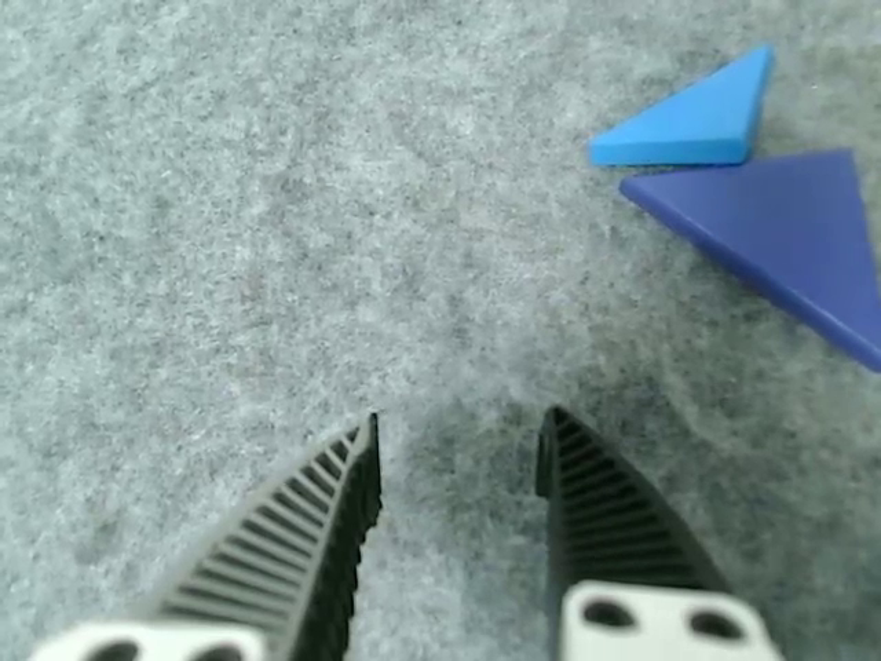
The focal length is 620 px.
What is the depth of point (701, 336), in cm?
14.7
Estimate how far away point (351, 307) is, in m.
0.16
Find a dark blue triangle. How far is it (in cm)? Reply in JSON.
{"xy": [790, 226], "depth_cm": 13.4}
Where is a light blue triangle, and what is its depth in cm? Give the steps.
Pixel: (697, 117)
Edges: (676, 93), (715, 164)
Size in the image = √((715 − 676)² + (164 − 93)²) = 81 px
Real size ≈ 1.8 cm
Depth = focal length × real size ÷ size in the image = 620 × 1.8 ÷ 81 = 13.8 cm
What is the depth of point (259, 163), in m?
0.17
